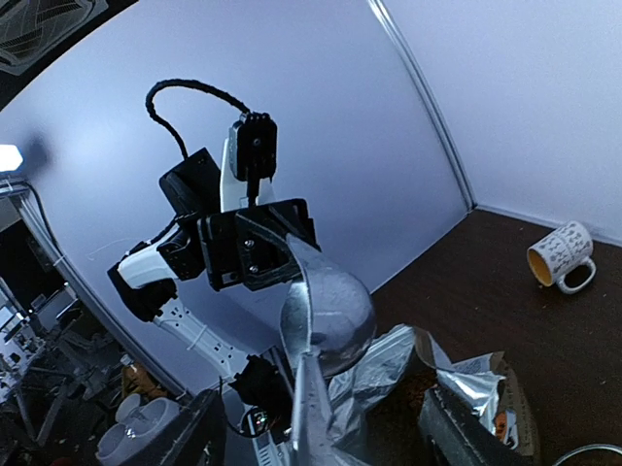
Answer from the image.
Q: How far from the camera would you say the surface at (99, 36) is?
A: 0.55 m
Q: Please report how much more distance separates the camera from the surface at (326, 47) than from the surface at (589, 349).
A: 0.35 m
Q: What distance separates the surface at (484, 327) from the camera?
A: 0.56 m
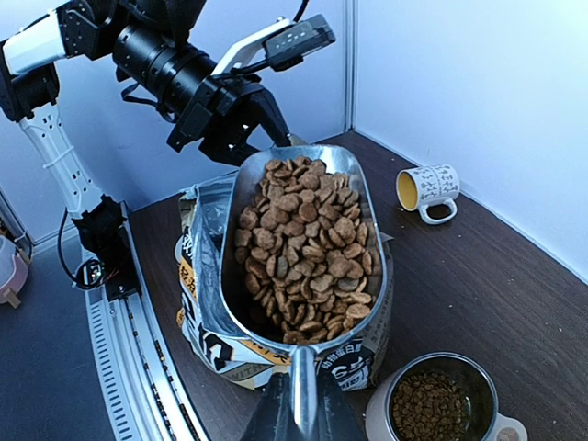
Q: How far from the camera would you say the surface at (300, 307) is?
A: 0.11 m
Q: Please report how much more distance separates the camera from the surface at (38, 183) than from the surface at (73, 37).
A: 0.35 m
Q: What distance separates the surface at (371, 105) from the camera?
A: 0.88 m
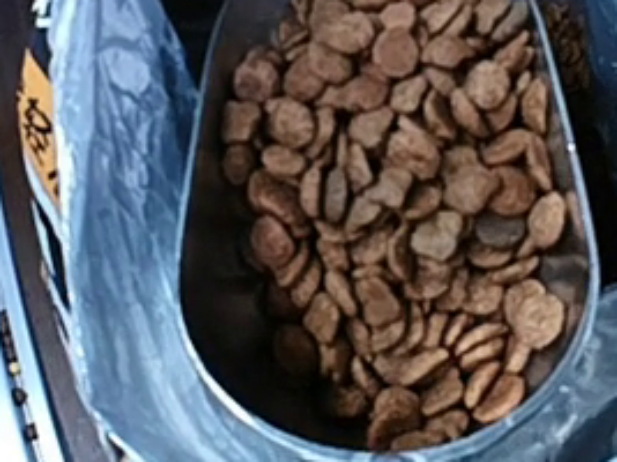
Q: How far from the camera would you say the surface at (310, 75) is?
A: 0.13 m
Q: Please report how much more distance separates the camera from the surface at (354, 5) than from the surface at (86, 47).
A: 0.03 m
Q: What distance separates the surface at (534, 144) from the camera?
A: 0.12 m
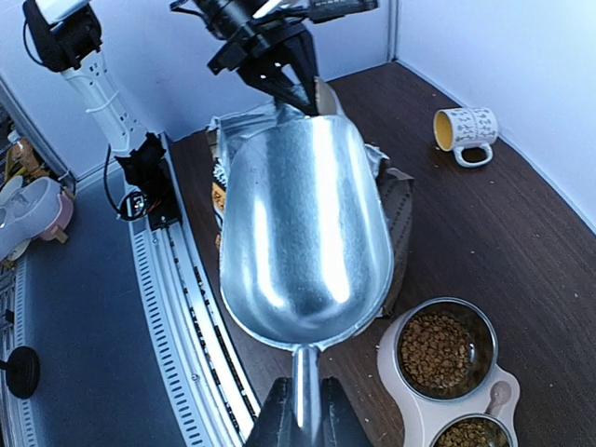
Q: How far from the camera would you say the surface at (430, 338) is?
A: 0.37 m
Q: Please report how much more distance separates the camera from the surface at (35, 256) than from the surface at (319, 126).
A: 0.44 m
Q: What distance separates the surface at (103, 289) from the camera?
A: 0.51 m
